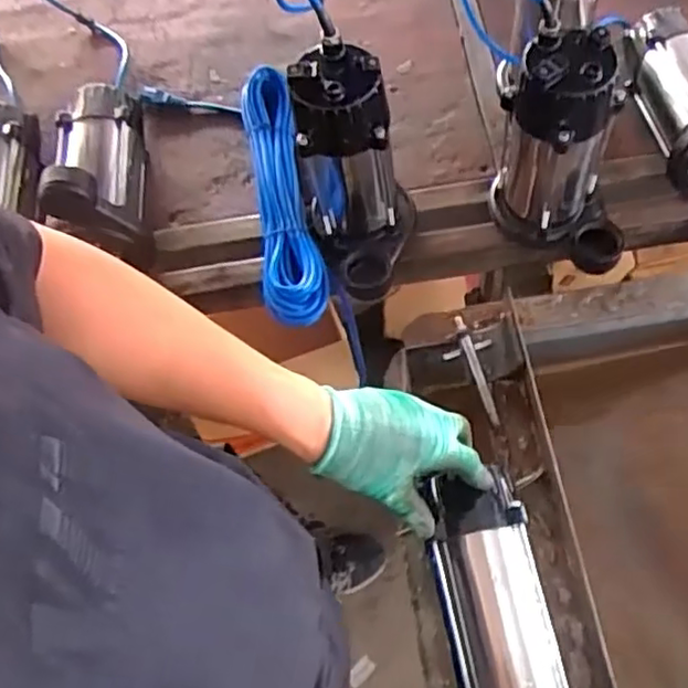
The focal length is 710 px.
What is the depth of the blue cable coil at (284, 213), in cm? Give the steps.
Opposite edges: (268, 65), (301, 327)
Physical size ≈ 31.3 cm
Apparent size = sqrt((301 - 268)^2 + (327 - 65)^2) = 264 px
Depth = focal length * physical size / apparent size = 710 * 31.3 / 264 = 84.2 cm
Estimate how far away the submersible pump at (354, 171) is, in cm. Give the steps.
Opposite edges: (320, 44), (380, 298)
Physical size ≈ 27.0 cm
Apparent size = sqrt((380 - 320)^2 + (298 - 44)^2) = 261 px
Depth = focal length * physical size / apparent size = 710 * 27.0 / 261 = 73.4 cm
